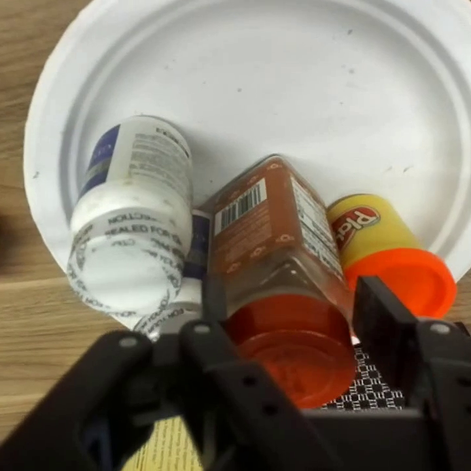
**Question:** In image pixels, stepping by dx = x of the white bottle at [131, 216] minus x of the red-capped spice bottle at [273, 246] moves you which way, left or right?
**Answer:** Left

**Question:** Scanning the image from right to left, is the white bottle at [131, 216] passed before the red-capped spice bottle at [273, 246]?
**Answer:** No

